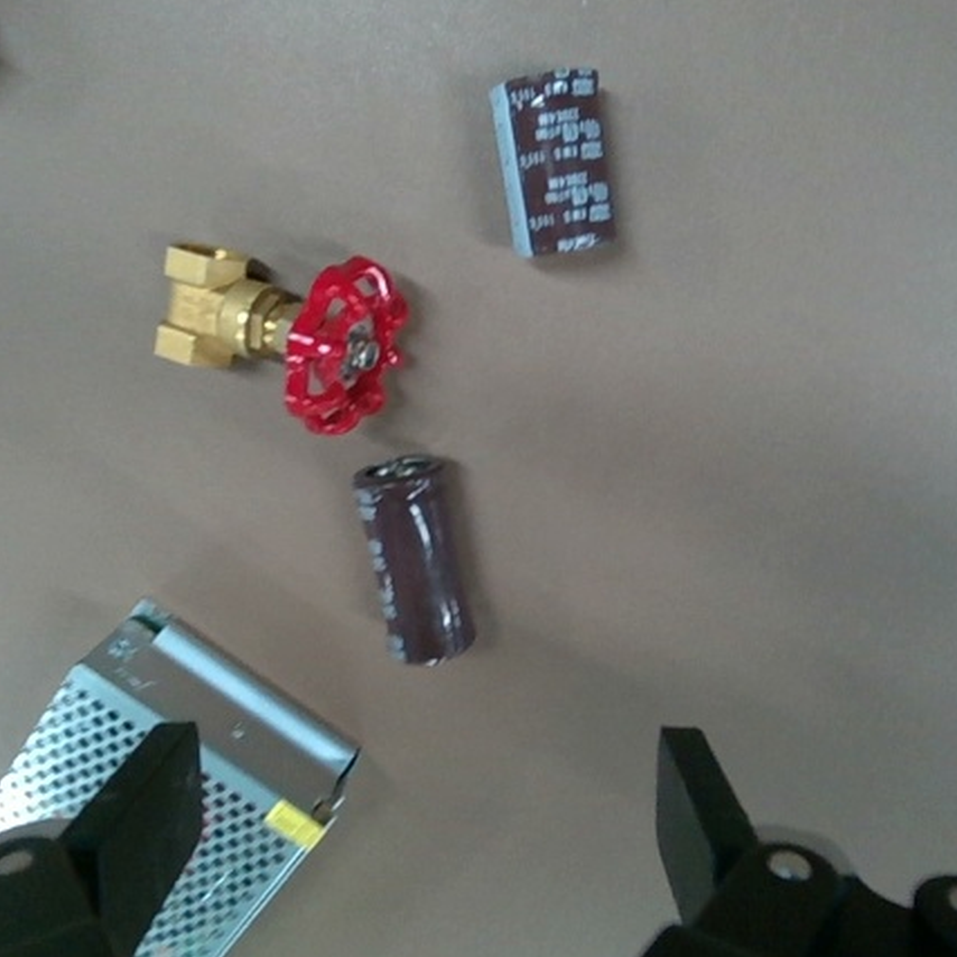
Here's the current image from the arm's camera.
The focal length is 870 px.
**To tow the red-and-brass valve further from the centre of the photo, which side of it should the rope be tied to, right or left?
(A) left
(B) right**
(A)

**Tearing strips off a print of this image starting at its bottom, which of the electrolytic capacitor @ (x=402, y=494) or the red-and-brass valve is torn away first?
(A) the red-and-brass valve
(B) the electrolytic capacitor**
(B)

